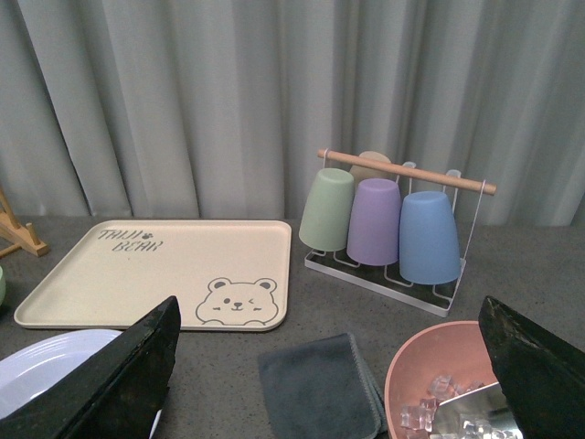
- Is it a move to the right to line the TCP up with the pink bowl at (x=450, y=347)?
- yes
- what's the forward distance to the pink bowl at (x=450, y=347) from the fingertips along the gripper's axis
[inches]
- 6.8 inches
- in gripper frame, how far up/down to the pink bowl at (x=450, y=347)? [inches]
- down 8.5 inches
